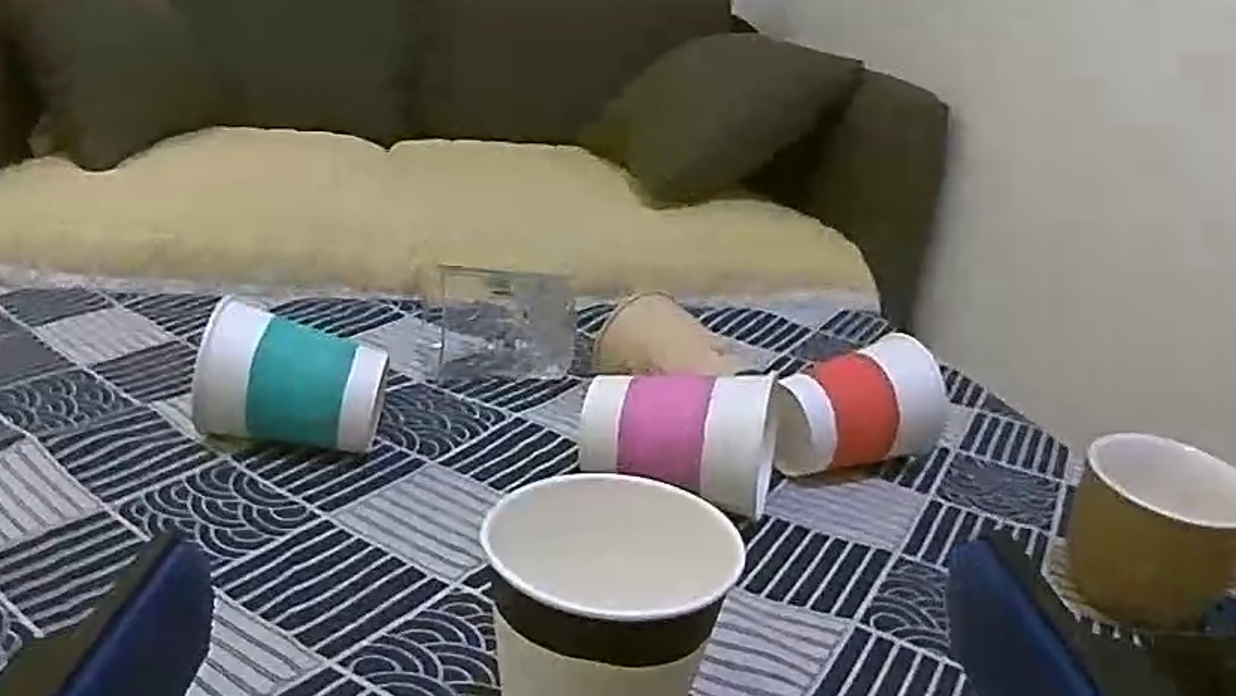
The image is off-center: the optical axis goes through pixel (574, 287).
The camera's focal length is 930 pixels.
Identify the tan mug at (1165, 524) and give its position relative to the camera as x, y, z in millimetres, using the axes x right, y down, z forward.

256, 105, 342

